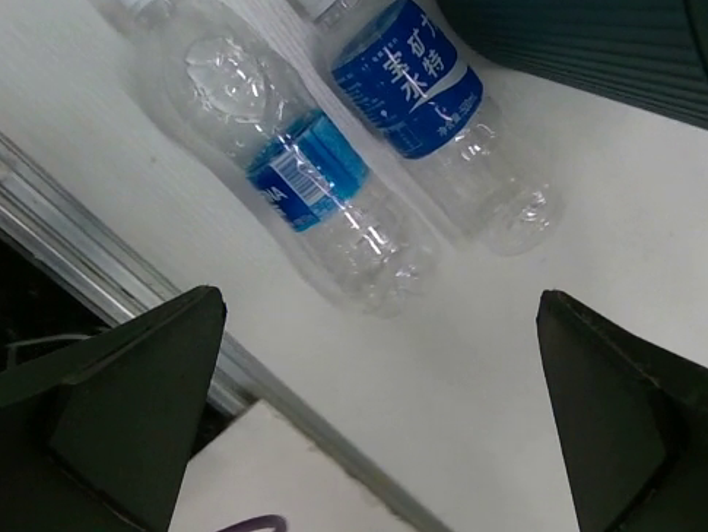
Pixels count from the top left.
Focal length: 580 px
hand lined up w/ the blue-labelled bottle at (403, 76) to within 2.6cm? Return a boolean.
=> False
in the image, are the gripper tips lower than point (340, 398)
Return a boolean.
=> False
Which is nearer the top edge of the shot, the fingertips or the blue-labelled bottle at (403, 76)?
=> The blue-labelled bottle at (403, 76)
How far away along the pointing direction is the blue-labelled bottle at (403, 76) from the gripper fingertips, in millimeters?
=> 174
